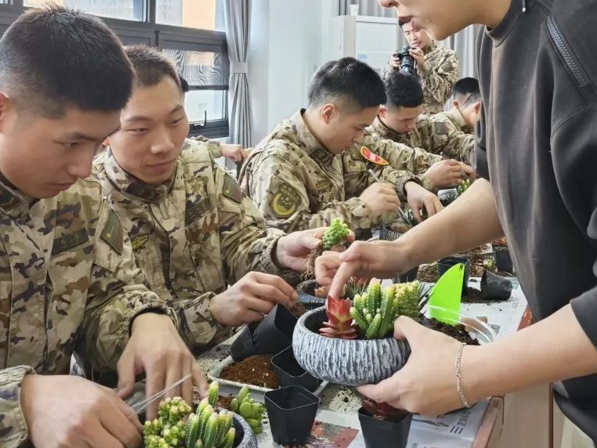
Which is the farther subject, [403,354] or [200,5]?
[200,5]

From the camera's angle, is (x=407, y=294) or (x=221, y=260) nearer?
(x=407, y=294)

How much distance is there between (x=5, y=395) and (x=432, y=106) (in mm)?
4811

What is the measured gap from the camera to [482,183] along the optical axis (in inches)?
59.1

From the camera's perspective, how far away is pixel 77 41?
1.24 metres

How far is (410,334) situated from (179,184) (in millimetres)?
1075

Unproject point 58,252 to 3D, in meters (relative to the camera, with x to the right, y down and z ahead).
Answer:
(-0.48, 0.06, 1.39)

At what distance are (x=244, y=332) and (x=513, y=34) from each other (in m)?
0.83

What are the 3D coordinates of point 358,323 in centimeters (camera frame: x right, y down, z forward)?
(11, 18, 125)

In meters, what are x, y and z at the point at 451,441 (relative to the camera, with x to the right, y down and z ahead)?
(0.26, 0.37, 1.21)

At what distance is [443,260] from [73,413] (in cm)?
143

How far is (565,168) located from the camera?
0.96 metres

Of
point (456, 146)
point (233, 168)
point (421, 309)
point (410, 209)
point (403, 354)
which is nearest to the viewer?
point (403, 354)

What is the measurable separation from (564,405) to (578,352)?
0.90 ft

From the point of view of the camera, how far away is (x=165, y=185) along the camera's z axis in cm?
197

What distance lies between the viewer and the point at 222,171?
7.18 feet

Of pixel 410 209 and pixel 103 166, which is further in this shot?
pixel 410 209

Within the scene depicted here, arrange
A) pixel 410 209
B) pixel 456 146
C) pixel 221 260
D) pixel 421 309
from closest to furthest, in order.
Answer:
pixel 421 309, pixel 221 260, pixel 410 209, pixel 456 146

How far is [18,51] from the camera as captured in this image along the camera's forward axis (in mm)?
1217

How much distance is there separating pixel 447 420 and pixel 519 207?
423 millimetres

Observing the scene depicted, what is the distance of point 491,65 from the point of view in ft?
3.99

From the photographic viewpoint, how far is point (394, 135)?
14.0 ft

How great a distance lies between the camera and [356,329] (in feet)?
4.12
